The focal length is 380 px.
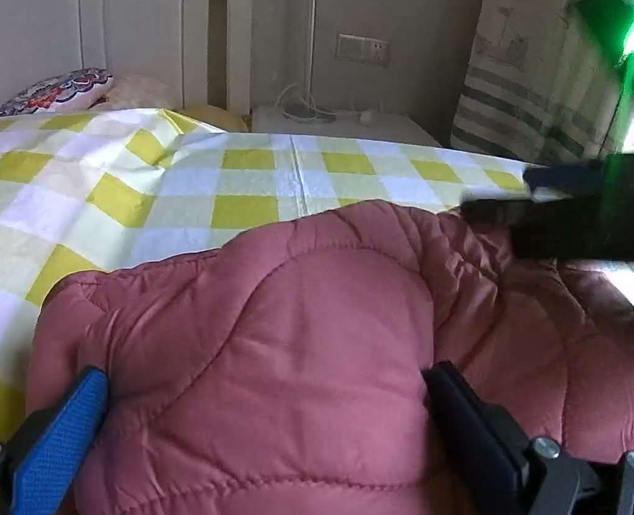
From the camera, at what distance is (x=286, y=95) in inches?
39.30

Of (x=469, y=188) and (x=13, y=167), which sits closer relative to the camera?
(x=13, y=167)

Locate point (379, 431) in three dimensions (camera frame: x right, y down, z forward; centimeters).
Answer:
(1.7, 4.3, 8.7)

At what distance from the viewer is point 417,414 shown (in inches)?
3.76

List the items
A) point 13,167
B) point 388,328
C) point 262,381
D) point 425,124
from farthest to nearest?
point 425,124 → point 13,167 → point 388,328 → point 262,381

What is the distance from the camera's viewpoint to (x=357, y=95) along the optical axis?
41.07 inches

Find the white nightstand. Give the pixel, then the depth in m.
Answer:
(336,128), 0.916 m

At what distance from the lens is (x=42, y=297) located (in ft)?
0.57

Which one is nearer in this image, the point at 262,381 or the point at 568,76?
the point at 262,381

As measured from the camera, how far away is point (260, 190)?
0.34 meters

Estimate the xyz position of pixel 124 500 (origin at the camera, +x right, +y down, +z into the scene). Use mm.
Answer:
(-43, 58, 67)

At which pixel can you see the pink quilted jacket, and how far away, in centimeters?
(300, 351), 9.8 centimeters

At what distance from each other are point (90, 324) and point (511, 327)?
0.15m

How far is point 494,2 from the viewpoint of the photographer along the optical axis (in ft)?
2.35

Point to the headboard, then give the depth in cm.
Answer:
[53,12], 68.7 cm

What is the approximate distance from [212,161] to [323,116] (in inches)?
26.74

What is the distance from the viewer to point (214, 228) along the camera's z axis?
281mm

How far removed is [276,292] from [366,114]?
973 mm

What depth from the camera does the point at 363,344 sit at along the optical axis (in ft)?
0.34

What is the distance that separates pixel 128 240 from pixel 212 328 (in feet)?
0.62

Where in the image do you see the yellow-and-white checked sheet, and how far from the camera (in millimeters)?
(21, 202), 211 millimeters
